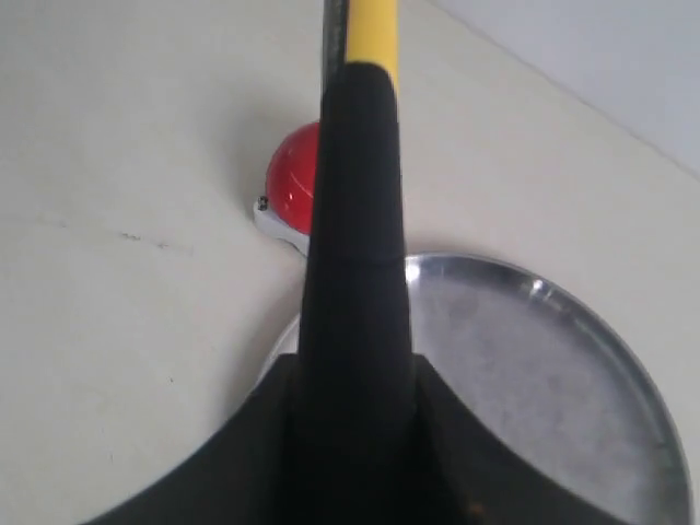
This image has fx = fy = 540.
Need depth of point (x=665, y=104) from the camera.
(a) 69 cm (b) 42 cm (c) 115 cm (d) 25 cm

b

How much more remote from the camera is point (x=573, y=455) than point (x=336, y=235)?
(a) 23 cm (b) 7 cm (c) 13 cm

a

Find the distance between point (x=94, y=271) and the camera.
(a) 8 cm (b) 38 cm (c) 18 cm

b

Of the two, point (x=510, y=165) and point (x=187, y=284), which one is farther back?
(a) point (x=510, y=165) (b) point (x=187, y=284)

a

Point (x=510, y=165) is how far from point (x=94, y=271)?
(a) 33 cm (b) 62 cm

a

